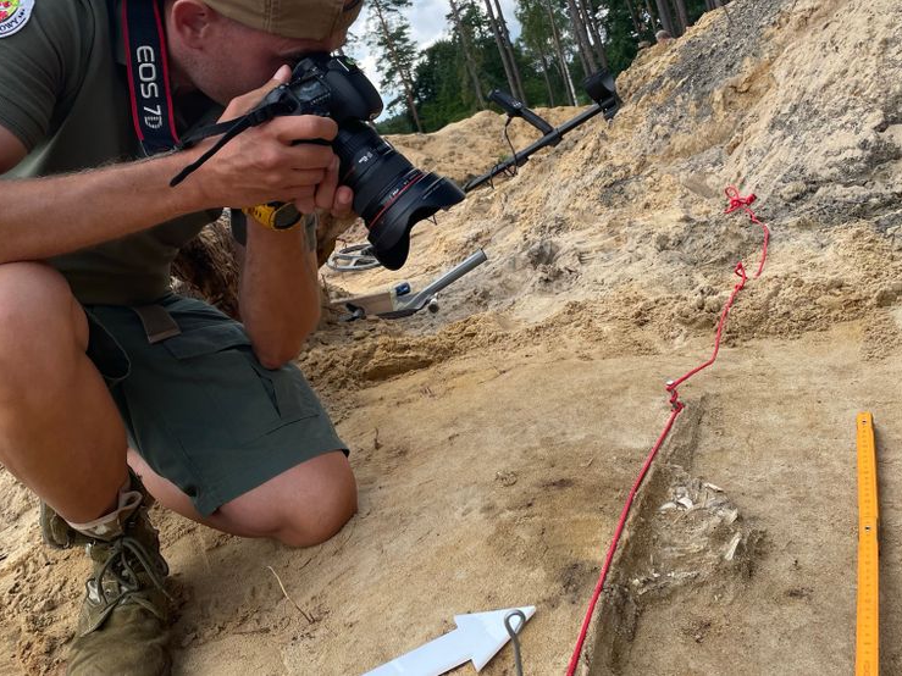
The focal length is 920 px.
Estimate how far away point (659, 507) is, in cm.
86.1
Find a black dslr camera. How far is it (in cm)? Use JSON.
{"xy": [357, 150], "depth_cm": 82.7}
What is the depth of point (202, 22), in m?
0.86
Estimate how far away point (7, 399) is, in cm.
76.8
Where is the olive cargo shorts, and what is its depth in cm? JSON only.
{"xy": [147, 384], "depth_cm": 98.7}
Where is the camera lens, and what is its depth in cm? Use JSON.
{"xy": [388, 189], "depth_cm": 81.7}
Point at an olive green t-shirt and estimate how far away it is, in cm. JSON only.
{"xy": [60, 98], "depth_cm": 86.2}
